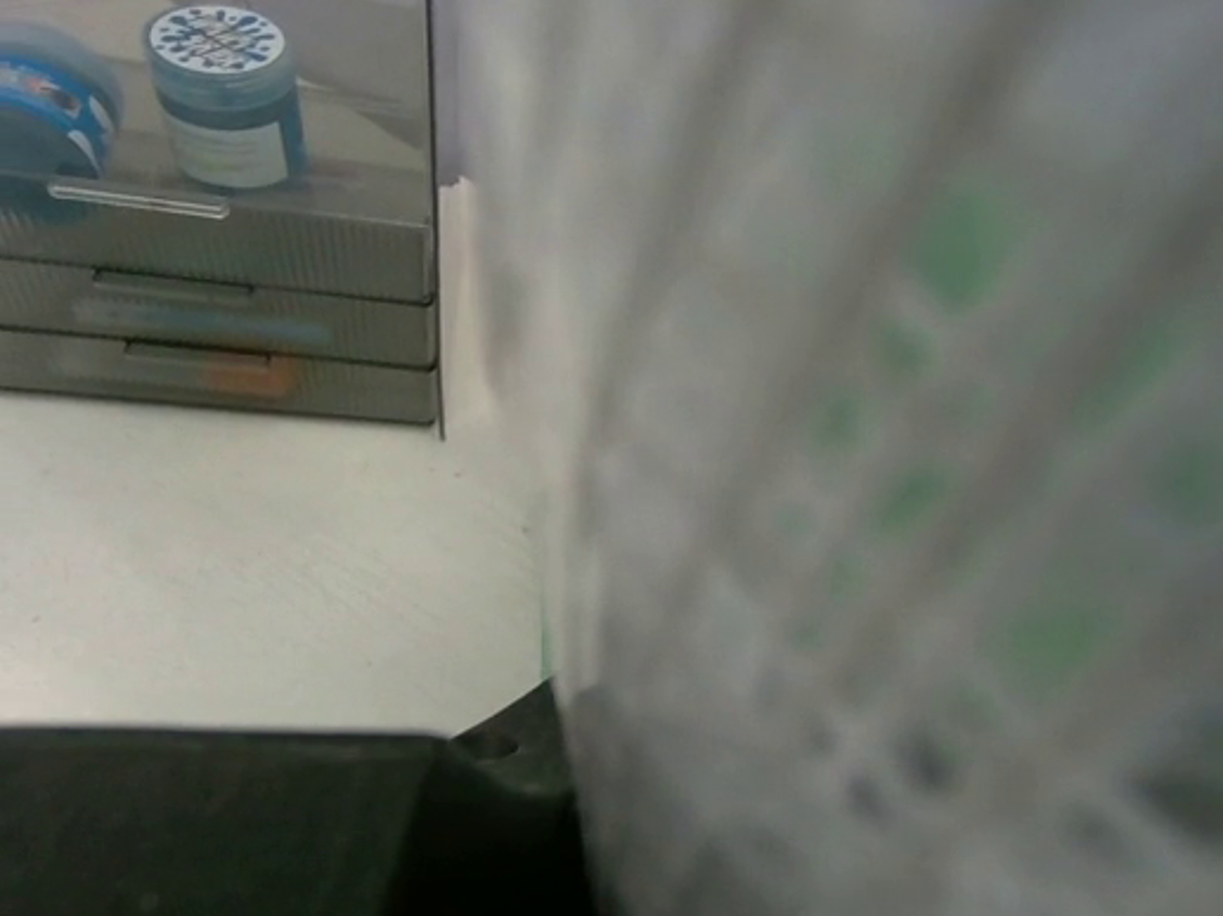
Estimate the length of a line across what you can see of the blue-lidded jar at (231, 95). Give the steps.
True size ≈ 6.3 cm
Opposite edges: (165, 111), (296, 80)
Size in the image = √((296 - 165)² + (111 - 80)²) = 135 px
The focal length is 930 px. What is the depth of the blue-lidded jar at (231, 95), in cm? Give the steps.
Distance from the camera = focal length × true size / size in the image = 930 × 6.3 / 135 = 43.4 cm
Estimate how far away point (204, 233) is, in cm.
42.9
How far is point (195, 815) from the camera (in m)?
0.03
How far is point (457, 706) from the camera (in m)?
0.47
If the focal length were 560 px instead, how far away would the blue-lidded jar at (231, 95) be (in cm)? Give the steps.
Distance from the camera = focal length × true size / size in the image = 560 × 6.3 / 135 = 26.1 cm
